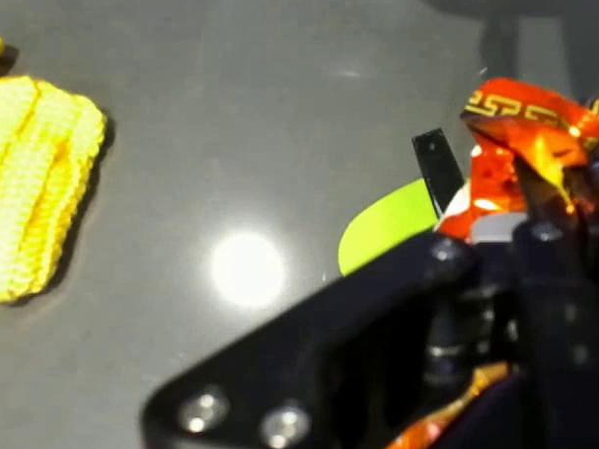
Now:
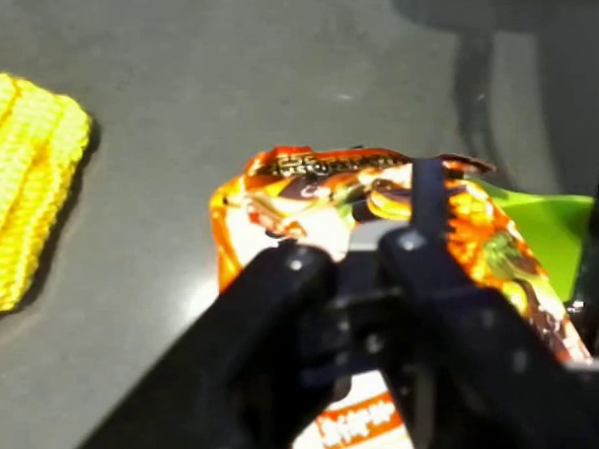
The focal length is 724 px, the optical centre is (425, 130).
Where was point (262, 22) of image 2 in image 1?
[263, 21]
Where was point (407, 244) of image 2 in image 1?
on the gripper
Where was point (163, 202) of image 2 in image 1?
[172, 194]
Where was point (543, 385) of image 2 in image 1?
on the gripper
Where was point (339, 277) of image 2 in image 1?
on the gripper
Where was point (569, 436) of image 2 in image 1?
on the gripper
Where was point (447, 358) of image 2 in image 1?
on the gripper
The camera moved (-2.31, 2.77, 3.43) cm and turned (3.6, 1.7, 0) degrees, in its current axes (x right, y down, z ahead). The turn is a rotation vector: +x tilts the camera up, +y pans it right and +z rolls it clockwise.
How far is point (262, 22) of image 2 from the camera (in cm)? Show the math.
Same point in image 1: (263, 21)
Lens distortion: small
Corrected for the turn = (263, 21) rotated by (-3.6, -1.7, 0) degrees = (242, 67)
Shift in y = 67 - 22 = 45 px
Pixels from centre = 67 - 130 = -63 px
Depth = (focal length × move down - pixels from centre × move ahead) / shift = (724 × 2.77 - (-63) × 3.43) / 45 = (2005.48 - (-216.09)) / 45 = 2221.57 / 45 = 49.4 cm
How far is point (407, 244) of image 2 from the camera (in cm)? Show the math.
Same point in image 1: it moves with the camera, so can't triangulate
Depth ≈ 12.2 cm
